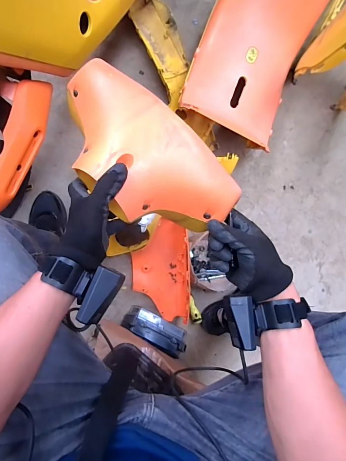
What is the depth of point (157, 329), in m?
0.744
